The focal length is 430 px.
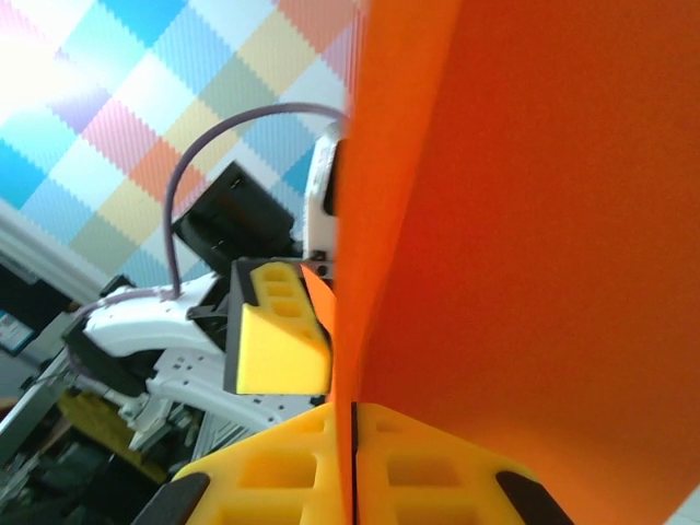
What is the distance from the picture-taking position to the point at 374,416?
0.082m

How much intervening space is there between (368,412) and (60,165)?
0.754 meters

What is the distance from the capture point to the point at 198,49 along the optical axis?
617 mm

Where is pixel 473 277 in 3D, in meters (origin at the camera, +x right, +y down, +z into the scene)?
(0.047, 0.005, 0.159)

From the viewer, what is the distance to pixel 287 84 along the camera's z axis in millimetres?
654

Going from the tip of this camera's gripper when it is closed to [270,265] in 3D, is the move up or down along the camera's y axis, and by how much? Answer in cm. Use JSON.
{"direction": "up", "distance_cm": 3.5}

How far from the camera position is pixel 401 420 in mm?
80

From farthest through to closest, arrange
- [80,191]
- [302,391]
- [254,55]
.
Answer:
[80,191] → [254,55] → [302,391]

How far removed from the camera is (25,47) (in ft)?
1.958

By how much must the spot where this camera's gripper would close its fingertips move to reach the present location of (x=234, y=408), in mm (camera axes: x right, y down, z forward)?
(-122, 123, 376)

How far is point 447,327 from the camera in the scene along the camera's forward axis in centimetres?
16.3

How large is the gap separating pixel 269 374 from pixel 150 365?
14.69 inches

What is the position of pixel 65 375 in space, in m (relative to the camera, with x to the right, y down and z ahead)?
(-0.542, 0.216, 0.824)

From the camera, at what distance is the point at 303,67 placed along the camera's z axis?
2.124 feet

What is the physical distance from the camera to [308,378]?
14.9cm

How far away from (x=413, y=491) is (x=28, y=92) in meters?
0.781

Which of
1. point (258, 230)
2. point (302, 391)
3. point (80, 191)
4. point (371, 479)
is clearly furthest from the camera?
point (80, 191)

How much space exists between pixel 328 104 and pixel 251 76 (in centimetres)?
12.4

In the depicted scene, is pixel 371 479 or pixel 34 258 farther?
pixel 34 258

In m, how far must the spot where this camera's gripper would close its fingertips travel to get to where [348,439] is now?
0.021

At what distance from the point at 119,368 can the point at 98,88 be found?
1.386 feet

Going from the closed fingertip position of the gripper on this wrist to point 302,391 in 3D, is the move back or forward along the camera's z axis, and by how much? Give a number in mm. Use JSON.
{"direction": "forward", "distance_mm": 57}

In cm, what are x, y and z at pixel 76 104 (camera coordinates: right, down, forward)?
(-39.8, -23.6, 62.9)

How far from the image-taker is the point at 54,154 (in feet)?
2.147

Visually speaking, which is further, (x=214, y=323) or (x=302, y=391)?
(x=214, y=323)

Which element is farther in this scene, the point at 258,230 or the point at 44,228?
the point at 44,228

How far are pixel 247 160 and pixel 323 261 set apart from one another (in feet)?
1.665
